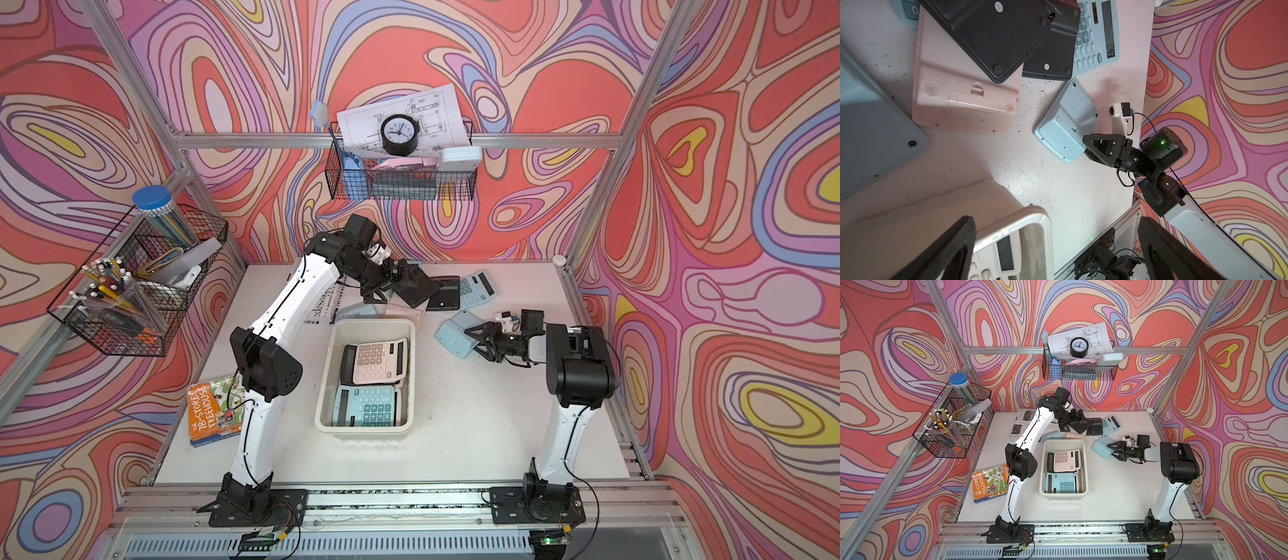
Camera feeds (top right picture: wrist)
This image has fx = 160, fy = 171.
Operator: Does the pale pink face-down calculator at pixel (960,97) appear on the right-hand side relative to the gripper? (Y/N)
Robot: N
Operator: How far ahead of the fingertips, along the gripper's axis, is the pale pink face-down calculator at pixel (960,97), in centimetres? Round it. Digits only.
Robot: 13
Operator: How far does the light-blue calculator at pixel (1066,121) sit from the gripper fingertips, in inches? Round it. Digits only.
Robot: 10
